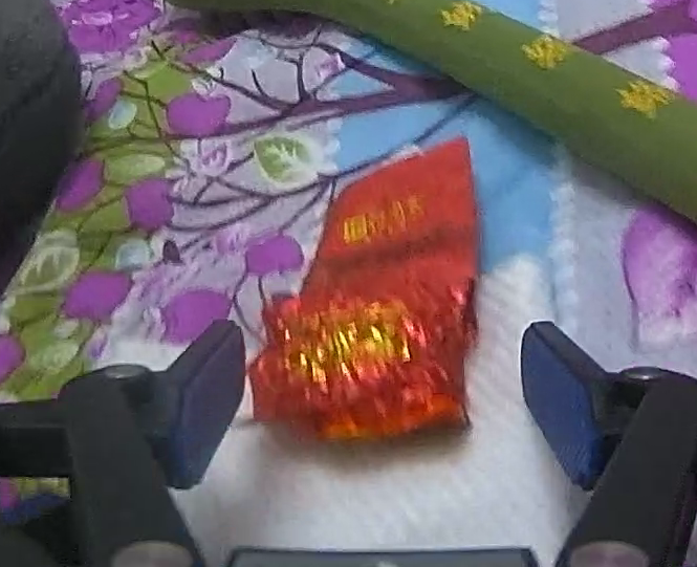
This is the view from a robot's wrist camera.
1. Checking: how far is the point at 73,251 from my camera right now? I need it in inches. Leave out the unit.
10.2
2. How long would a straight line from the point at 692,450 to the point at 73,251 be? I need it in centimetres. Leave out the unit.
22.6
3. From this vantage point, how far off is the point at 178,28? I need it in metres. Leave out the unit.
0.349
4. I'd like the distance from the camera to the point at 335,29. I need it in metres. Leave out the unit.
0.294
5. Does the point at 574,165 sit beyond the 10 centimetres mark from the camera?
Yes
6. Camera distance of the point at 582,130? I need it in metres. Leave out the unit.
0.206
